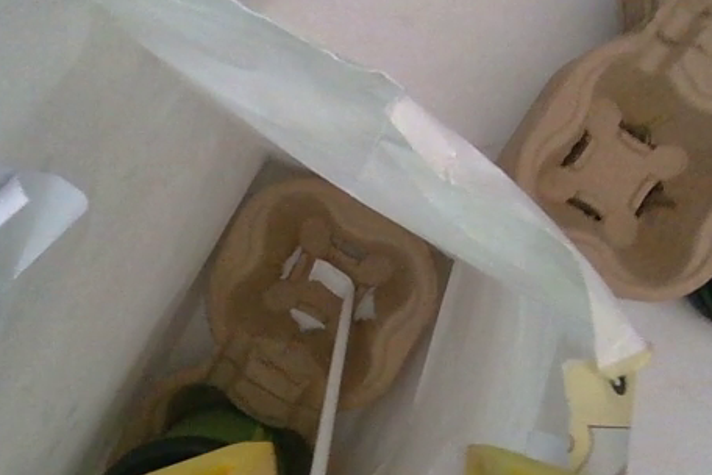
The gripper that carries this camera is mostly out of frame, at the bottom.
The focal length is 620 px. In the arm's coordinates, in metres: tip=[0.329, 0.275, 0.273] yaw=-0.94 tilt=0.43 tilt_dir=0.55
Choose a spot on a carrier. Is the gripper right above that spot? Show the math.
Carrier: at (319, 285)
Where the gripper would land: (350, 298)
Offset right in the picture ≈ -0.017 m
Offset up in the picture ≈ 0.007 m
Picture right, in the arm's axes = (cos(yaw), sin(yaw)) = (cos(-0.94), sin(-0.94)) = (0.590, -0.808)
Picture up, in the arm's axes = (-sin(yaw), cos(yaw)) = (0.808, 0.590)
Move = offset right · picture right + offset up · picture up = -0.017 · (0.590, -0.808) + 0.007 · (0.808, 0.590) = (-0.004, 0.018) m
New position = tip + move = (0.329, 0.275) + (-0.004, 0.018) = (0.325, 0.293) m
Distance to move = √((-0.004)² + 0.018²) = 0.018 m
Lined up (within 0.02 m)? 0.018 < 0.02, so yes
